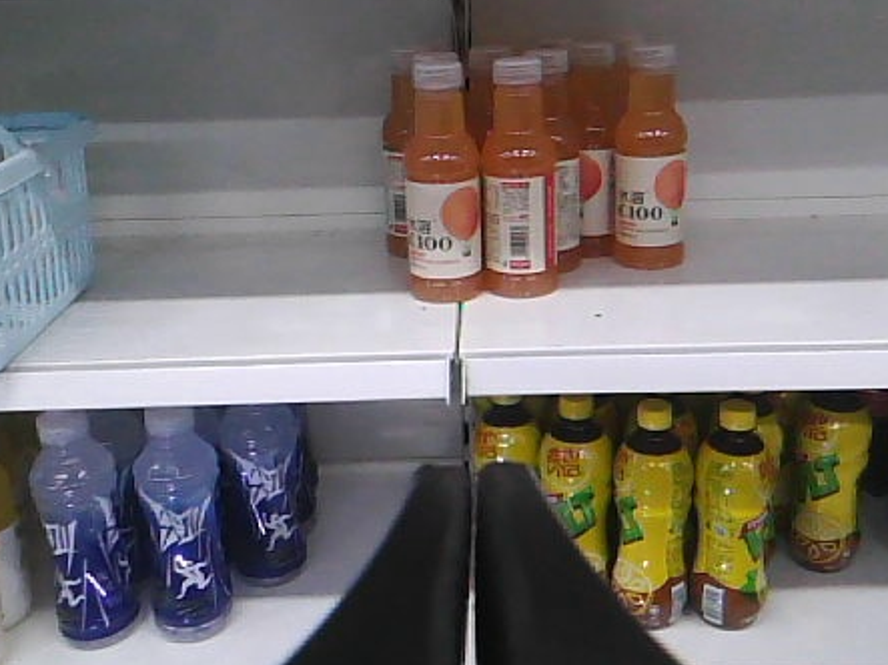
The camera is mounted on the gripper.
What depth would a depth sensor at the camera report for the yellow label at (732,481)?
83.7 centimeters.
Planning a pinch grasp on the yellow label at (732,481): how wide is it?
5.5 centimeters.
